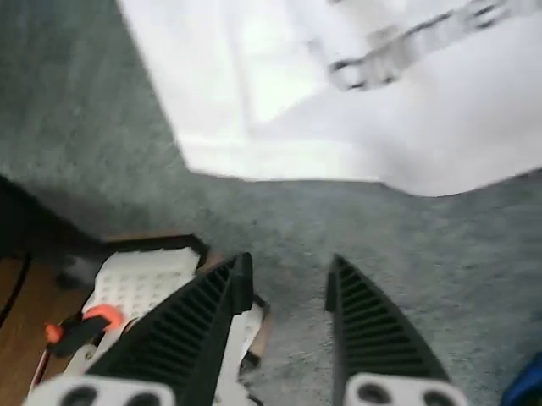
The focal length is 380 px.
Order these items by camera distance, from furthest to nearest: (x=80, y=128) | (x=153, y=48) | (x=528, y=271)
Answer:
(x=528, y=271) → (x=80, y=128) → (x=153, y=48)

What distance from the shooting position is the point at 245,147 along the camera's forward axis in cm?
17.5

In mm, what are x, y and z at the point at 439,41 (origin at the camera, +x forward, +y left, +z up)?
(142, -59, 60)

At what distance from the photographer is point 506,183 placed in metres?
0.17

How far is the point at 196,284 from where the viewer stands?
0.11 m

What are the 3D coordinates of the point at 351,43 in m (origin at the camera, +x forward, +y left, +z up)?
(0.146, -0.027, 0.061)

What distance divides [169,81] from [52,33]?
49mm

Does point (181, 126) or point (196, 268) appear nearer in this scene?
point (181, 126)

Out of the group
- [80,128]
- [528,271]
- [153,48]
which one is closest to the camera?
[153,48]

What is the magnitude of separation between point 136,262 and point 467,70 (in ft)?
0.62

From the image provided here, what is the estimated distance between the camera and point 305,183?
0.598 feet

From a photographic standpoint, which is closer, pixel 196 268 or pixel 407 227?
pixel 407 227

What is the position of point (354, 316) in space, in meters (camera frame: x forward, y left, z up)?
(0.097, -0.019, -0.029)

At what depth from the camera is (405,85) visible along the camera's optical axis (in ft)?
0.50

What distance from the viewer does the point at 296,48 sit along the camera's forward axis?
149 millimetres

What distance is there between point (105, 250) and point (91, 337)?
5.6 centimetres

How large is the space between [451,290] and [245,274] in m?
0.14

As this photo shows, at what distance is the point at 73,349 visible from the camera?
226mm

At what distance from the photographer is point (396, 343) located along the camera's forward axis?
0.293 feet

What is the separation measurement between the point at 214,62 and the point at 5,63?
0.300 feet

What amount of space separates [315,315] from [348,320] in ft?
0.47

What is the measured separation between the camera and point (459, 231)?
0.620 ft

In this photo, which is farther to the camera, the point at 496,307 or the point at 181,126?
the point at 496,307
